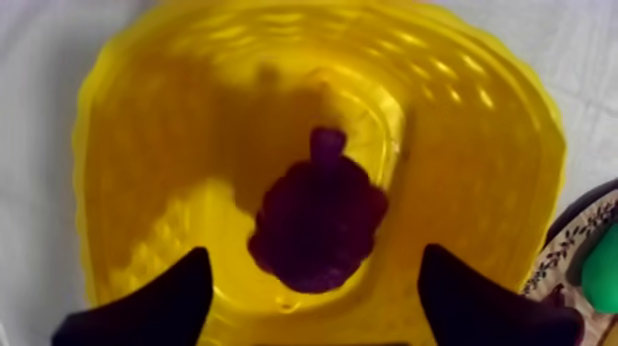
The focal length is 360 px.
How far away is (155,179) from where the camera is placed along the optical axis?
0.180 meters

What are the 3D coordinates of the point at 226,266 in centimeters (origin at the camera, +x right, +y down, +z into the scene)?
(-6.0, 6.6, 25.2)

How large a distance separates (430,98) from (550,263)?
19.2 centimetres

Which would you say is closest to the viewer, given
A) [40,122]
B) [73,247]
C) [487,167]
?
[487,167]

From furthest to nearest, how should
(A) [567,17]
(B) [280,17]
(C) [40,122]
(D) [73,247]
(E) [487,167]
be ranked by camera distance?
(D) [73,247] → (C) [40,122] → (A) [567,17] → (E) [487,167] → (B) [280,17]

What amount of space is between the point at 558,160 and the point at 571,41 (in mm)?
166

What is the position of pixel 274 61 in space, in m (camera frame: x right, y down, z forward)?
(-0.021, -0.070, 0.208)

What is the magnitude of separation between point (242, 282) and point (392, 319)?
113 millimetres

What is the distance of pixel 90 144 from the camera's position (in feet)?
0.397

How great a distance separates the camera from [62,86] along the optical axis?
8.39 inches

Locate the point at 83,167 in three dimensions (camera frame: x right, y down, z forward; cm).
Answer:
(-8.9, -0.4, 12.0)

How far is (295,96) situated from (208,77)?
0.182 ft

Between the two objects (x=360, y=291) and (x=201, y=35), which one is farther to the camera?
(x=360, y=291)

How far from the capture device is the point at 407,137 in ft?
0.737

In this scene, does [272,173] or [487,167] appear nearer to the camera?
[487,167]

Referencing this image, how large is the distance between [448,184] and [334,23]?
108 mm

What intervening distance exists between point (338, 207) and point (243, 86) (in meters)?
0.094

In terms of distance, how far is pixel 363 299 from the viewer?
10.08 inches

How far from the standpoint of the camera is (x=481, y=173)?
0.164 m

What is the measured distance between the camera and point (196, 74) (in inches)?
6.98

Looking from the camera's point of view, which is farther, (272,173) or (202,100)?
(272,173)

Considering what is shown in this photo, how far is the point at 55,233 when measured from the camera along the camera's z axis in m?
0.248

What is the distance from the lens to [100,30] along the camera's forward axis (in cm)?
20.3
